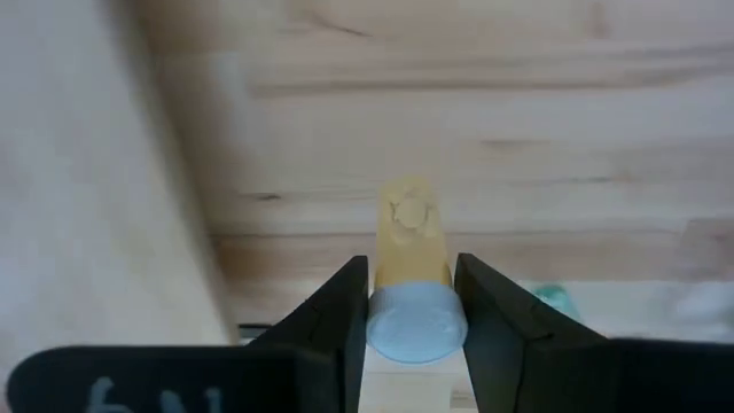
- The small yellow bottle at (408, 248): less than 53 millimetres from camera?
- no
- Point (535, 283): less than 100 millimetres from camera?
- no
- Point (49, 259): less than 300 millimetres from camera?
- yes
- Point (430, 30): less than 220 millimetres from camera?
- yes
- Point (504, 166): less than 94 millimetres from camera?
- no
